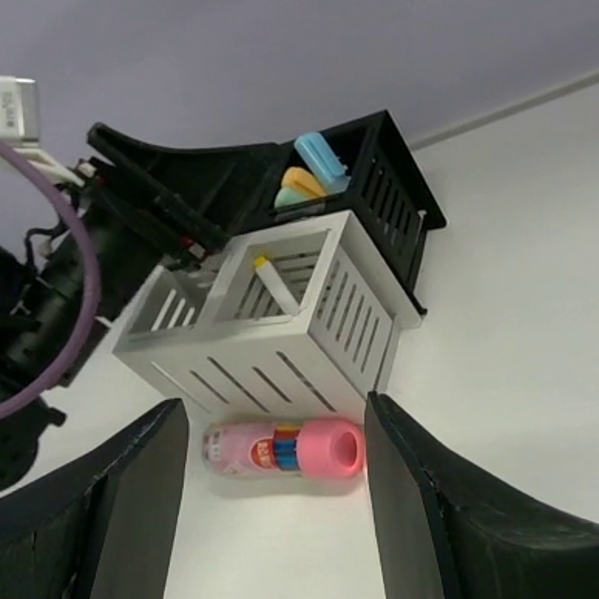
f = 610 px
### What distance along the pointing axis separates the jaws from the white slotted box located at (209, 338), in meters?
Estimated 0.180 meters.

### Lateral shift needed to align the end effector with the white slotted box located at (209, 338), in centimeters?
I'd say 5.3 centimeters left.

